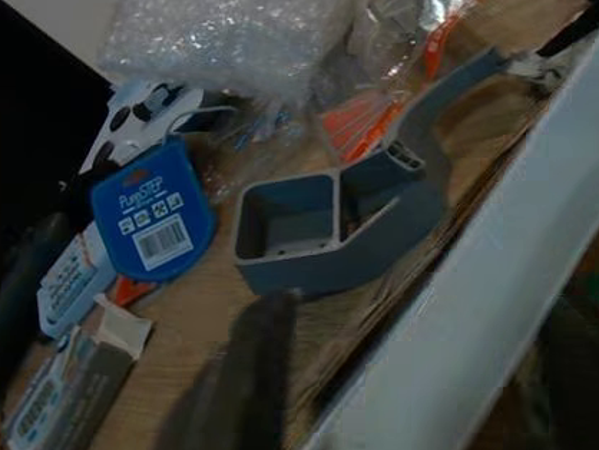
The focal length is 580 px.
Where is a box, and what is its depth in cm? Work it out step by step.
Pixel: (509, 255)
Edge pixels: (441, 264), (540, 328)
Size in pixels = √((540 - 441)² + (328 - 264)²) = 118 px
Physical size ≈ 1.9 cm
Distance from the camera = focal length × physical size / size in pixels = 580 × 1.9 / 118 = 9.3 cm
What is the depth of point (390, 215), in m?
0.238
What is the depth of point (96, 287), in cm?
41.7
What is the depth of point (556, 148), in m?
0.106
